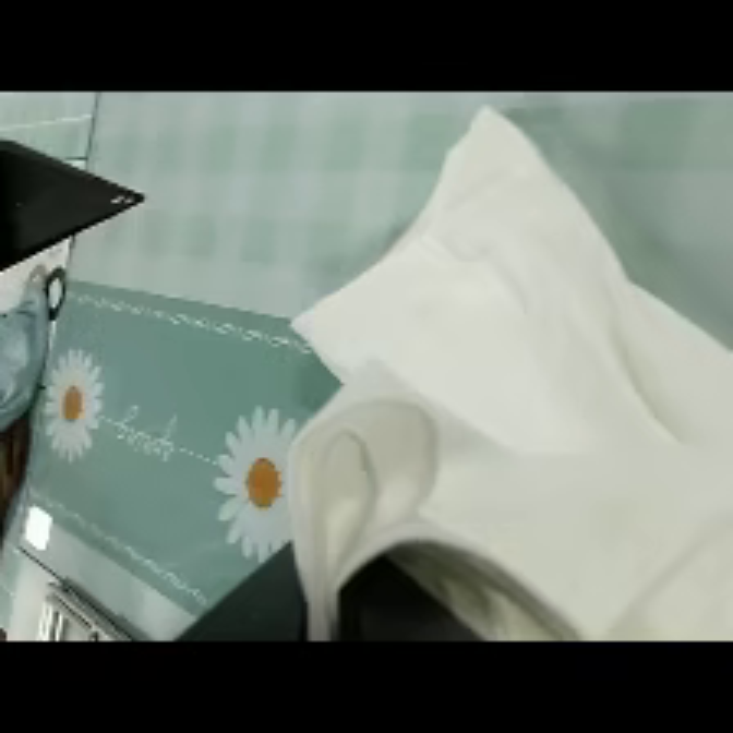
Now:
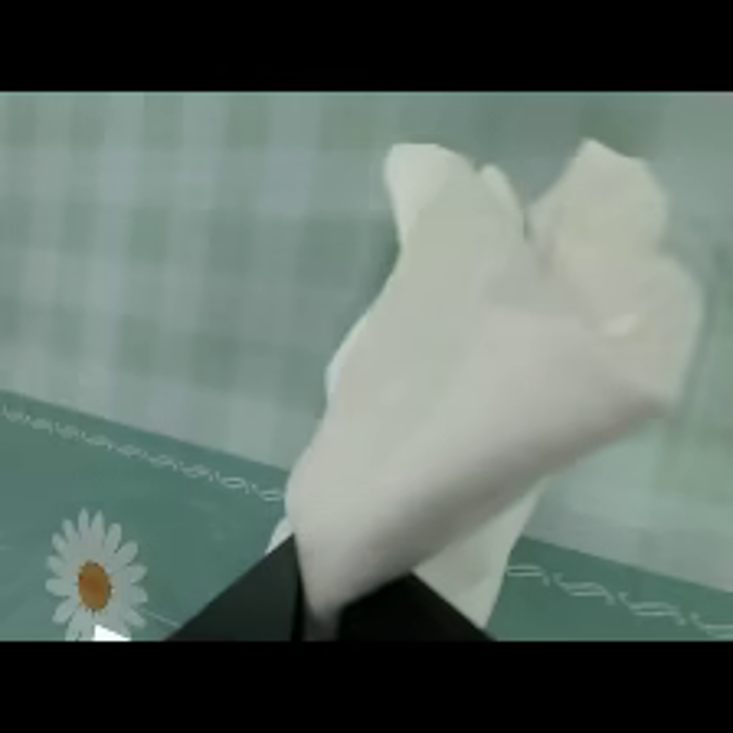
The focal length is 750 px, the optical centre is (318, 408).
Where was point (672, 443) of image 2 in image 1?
out of view
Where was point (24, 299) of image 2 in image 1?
[231, 209]
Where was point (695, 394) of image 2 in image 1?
out of view
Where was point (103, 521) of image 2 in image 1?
[279, 421]
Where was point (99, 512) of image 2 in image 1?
[277, 411]
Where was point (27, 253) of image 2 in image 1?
[241, 164]
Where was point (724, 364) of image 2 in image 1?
out of view
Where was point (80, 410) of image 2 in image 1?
[271, 312]
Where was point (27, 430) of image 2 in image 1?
[217, 334]
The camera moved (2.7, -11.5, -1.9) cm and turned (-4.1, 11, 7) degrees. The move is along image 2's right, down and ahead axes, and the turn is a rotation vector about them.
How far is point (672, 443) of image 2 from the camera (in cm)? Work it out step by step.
Match in image 1: out of view, so can't triangulate
Depth ≈ 37.4 cm
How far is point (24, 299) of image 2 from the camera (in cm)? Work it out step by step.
Match in image 1: (231, 209)
Lens distortion: small
Without the rotation = (231, 209) rotated by (4.1, -11, -7) degrees = (47, 162)
Parallax in y = 162 − 299 = -137 px
Pixels from centre = 162 − 408 = -246 px
Depth = (focal length × move down − pixels from centre × move ahead) ÷ parallax = (750 × (-11.5) − (-246) × (-1.9)) ÷ (-137) = (-8625 − 467.4) ÷ (-137) = -9092.4 ÷ (-137) = 66.4 cm
